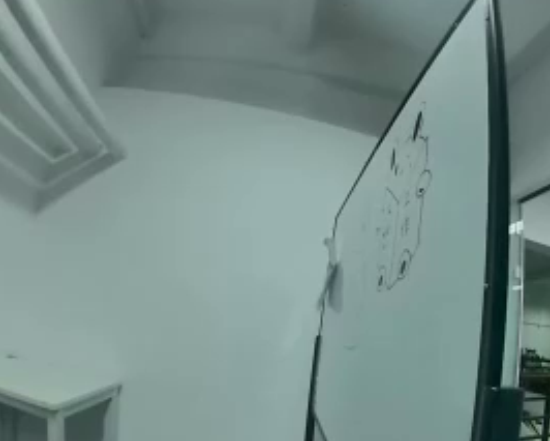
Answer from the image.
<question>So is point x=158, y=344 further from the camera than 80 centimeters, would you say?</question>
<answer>Yes</answer>
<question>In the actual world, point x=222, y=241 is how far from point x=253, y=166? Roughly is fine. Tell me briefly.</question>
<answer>About 50 centimeters.</answer>
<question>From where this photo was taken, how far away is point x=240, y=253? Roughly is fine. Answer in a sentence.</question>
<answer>The depth is 185 centimeters.</answer>
